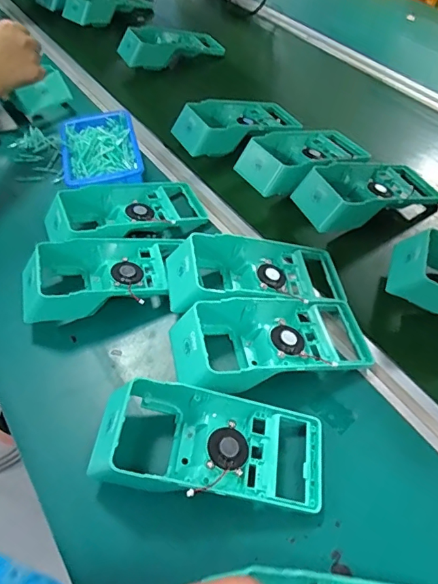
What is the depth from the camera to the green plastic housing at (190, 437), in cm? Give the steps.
Opposite edges: (98, 429), (322, 459)
Actual size across the view ≈ 18.8 cm
Size in the image = √((322 − 98)² + (459 − 429)²) = 226 px
Focal length ≈ 460 px
Depth = focal length × actual size ÷ size in the image = 460 × 18.8 ÷ 226 = 38.3 cm
